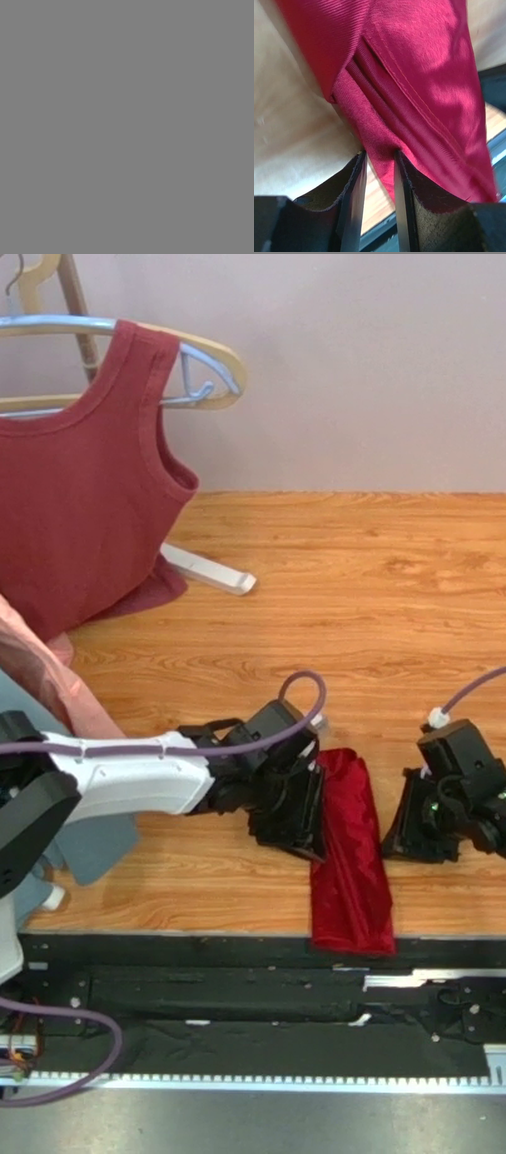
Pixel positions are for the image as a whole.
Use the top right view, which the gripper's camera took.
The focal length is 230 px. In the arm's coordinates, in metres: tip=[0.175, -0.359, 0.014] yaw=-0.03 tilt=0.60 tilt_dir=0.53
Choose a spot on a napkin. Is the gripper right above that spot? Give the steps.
Napkin: at (417, 66)
Spot straight below the gripper: (379, 155)
Error right in the picture: about 0.025 m
Error up in the picture: about 0.055 m
Picture right, in the arm's axes = (cos(yaw), sin(yaw)) = (cos(-0.03), sin(-0.03)) = (1.000, -0.030)
Picture up, in the arm's axes = (-sin(yaw), cos(yaw)) = (0.030, 1.000)
Move = error right * picture right + error up * picture up = 0.025 * (1.000, -0.030) + 0.055 * (0.030, 1.000) = (0.027, 0.054) m
Target = tip + move = (0.175, -0.359) + (0.027, 0.054) = (0.202, -0.305) m
Length of the move = sqrt(0.027^2 + 0.054^2) = 0.060 m
Lined up (within 0.02 m)? 0.060 >= 0.02, so no
